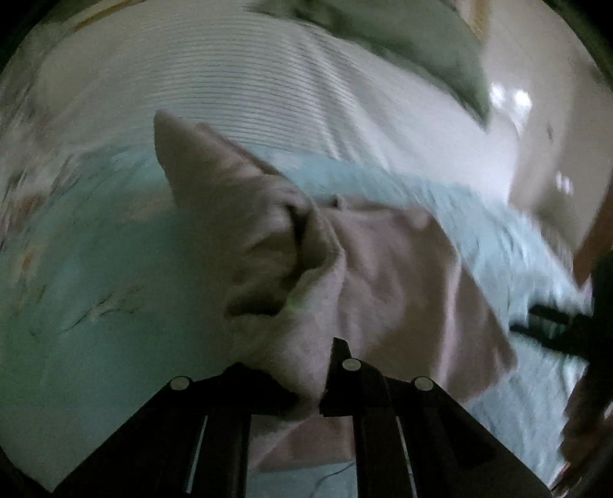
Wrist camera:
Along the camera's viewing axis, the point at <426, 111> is 417 mm out.
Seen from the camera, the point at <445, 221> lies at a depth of 384 mm.
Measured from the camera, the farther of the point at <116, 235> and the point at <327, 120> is the point at <327, 120>.
